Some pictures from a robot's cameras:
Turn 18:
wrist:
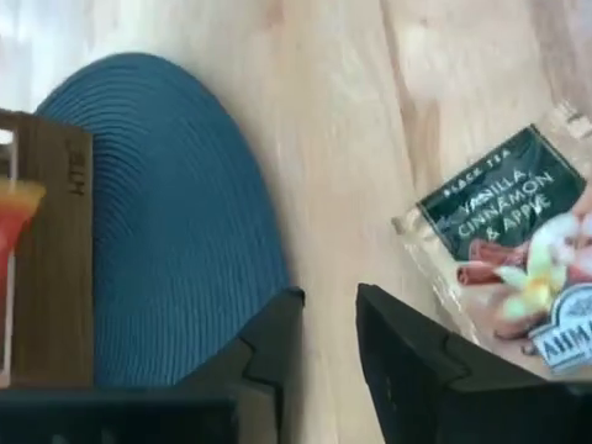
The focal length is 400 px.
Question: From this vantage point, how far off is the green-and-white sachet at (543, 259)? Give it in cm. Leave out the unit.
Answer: 12.2

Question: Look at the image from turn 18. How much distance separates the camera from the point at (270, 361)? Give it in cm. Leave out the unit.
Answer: 6.4

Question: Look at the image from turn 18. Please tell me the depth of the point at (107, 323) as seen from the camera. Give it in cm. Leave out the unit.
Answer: 24.9

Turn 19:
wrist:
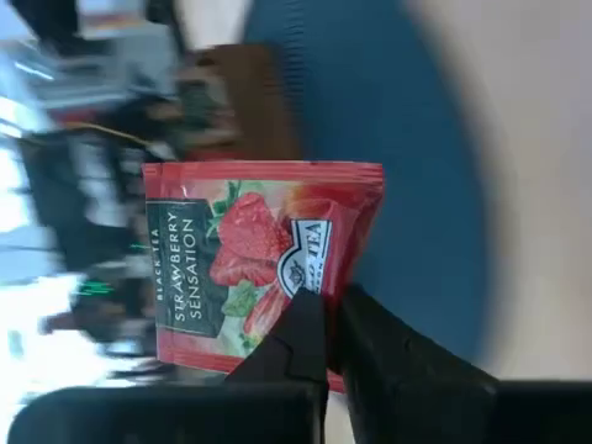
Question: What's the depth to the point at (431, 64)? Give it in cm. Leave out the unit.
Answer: 19.0

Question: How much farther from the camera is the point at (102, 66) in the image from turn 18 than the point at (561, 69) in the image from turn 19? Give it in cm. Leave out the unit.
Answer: 14.8

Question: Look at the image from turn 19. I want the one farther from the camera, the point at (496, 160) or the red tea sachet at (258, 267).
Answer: point at (496, 160)

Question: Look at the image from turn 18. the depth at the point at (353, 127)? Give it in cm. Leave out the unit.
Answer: 16.7

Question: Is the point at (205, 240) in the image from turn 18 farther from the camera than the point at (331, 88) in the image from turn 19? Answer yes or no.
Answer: no

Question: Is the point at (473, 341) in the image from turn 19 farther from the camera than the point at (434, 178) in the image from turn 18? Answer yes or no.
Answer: yes

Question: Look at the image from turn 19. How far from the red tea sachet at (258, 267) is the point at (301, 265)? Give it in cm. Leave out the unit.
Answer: 1.4

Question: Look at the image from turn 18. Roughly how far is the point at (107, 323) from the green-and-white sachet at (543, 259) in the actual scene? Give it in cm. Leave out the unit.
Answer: 23.8

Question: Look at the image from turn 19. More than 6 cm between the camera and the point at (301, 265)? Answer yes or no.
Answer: yes

